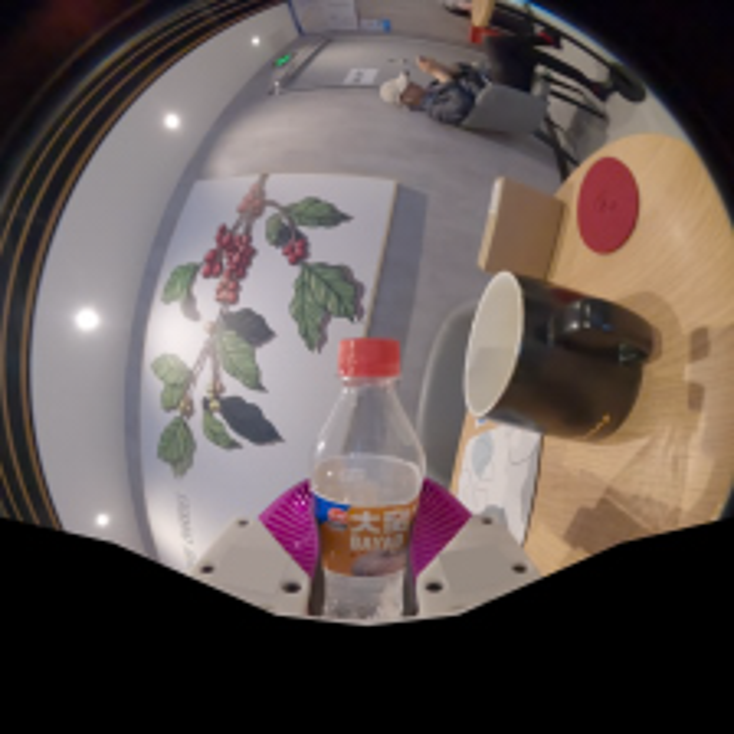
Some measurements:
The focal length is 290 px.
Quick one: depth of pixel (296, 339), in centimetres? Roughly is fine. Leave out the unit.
117

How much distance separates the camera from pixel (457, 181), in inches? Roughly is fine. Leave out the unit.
46

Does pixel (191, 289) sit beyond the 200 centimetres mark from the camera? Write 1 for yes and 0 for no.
0

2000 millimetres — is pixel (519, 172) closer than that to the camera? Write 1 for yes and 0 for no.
1

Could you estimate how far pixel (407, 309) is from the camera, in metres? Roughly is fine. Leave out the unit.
1.17

